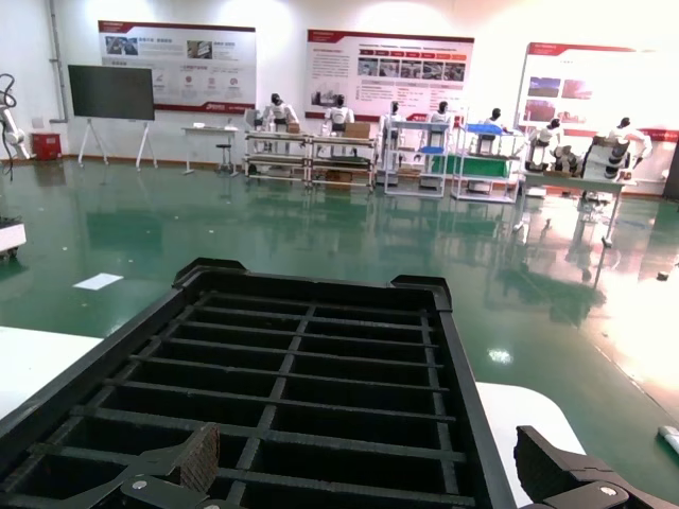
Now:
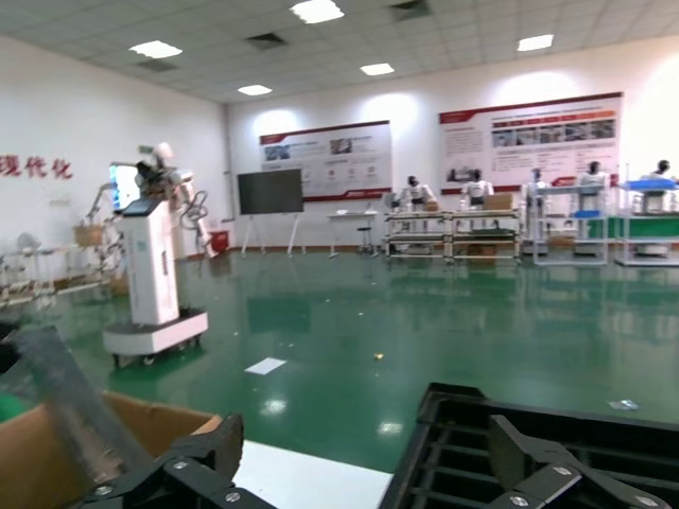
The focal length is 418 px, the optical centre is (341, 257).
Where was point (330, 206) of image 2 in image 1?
[186, 117]
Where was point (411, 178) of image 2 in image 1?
[274, 96]
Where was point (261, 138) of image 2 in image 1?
[100, 23]
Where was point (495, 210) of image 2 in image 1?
[354, 138]
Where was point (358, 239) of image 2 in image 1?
[217, 156]
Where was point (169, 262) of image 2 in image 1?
out of view
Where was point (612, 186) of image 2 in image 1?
[456, 126]
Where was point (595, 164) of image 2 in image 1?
[444, 105]
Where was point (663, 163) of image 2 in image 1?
[496, 111]
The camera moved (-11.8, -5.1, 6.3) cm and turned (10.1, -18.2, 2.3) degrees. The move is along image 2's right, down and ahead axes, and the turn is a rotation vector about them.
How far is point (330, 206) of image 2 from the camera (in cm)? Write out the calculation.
Same point in image 1: (186, 117)
Lens distortion: small
Corrected for the turn = (186, 117) rotated by (-10.1, 18.2, -2.3) degrees = (325, 205)
Parallax in x = 325 − 330 = -5 px, too small to triangulate
Depth by eye ≈ 794.8 cm
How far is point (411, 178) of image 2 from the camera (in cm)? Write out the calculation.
Same point in image 1: (274, 96)
Lens distortion: small
Corrected for the turn = (274, 96) rotated by (-10.1, 18.2, -2.3) degrees = (404, 177)
Parallax in x = 404 − 411 = -7 px, too small to triangulate
Depth by eye ≈ 713.8 cm
